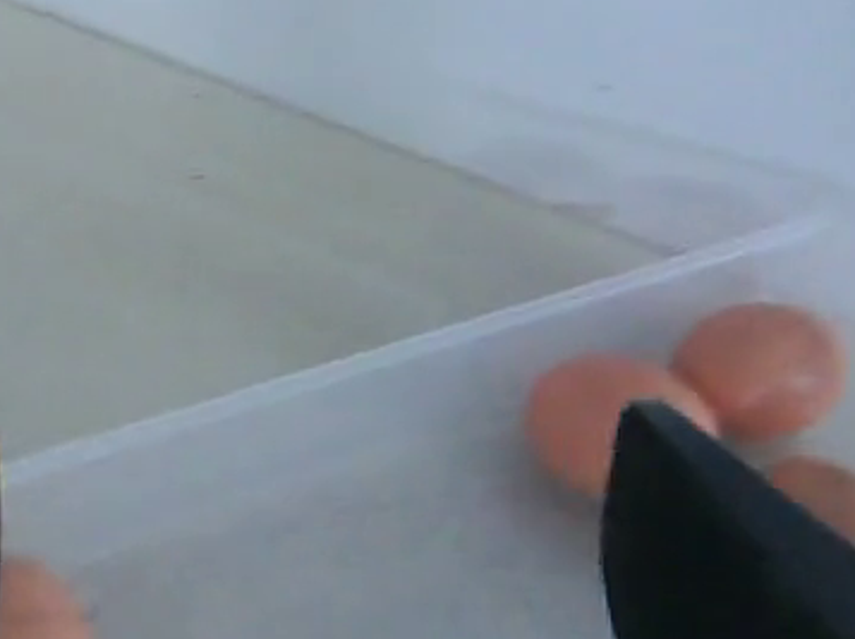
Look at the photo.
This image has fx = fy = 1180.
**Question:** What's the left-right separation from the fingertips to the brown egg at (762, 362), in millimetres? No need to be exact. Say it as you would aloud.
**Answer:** right by one hundred forty-four millimetres

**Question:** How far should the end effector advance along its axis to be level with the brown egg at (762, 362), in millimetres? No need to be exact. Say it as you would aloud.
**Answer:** two hundred twenty-three millimetres

